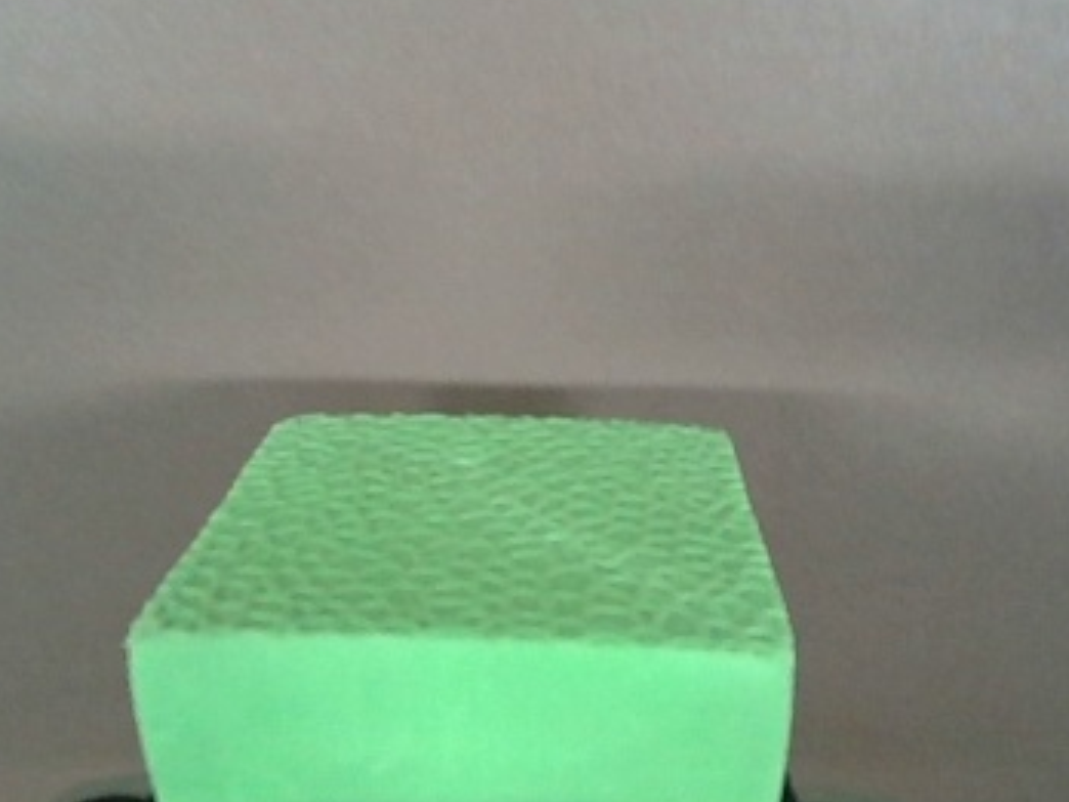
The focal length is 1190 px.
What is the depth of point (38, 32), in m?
0.19
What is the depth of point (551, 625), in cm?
10.7
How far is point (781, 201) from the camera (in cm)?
20.4
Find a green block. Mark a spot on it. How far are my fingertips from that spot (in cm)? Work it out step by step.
Where the fingertips would meet: pixel (497, 758), depth: about 16.4 cm
Green block: pixel (462, 665), depth: about 10.4 cm
Ahead = object depth - fingertip depth = 10.4 - 16.4 = -6.0 cm
Right of the fingertips: about 0.1 cm
Down from the fingertips: about -3.1 cm
Total distance = sqrt(ahead^2 + right^2 + down^2) = sqrt((-6.0)^2 + 0.1^2 + (-3.1)^2) = 6.8 cm
